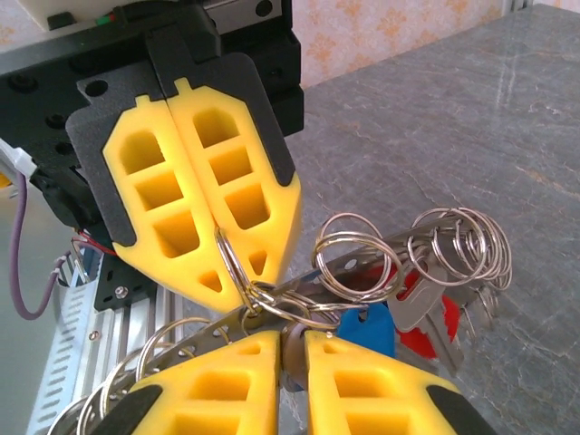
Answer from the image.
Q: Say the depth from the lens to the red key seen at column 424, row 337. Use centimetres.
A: 11.9 centimetres
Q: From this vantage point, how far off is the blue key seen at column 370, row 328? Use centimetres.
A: 10.2 centimetres
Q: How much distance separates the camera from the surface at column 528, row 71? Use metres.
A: 0.505 metres
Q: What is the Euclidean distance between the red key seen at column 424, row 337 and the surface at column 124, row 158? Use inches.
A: 4.3 inches
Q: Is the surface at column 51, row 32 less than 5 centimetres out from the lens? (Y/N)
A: N
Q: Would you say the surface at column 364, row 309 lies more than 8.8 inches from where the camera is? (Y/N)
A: N
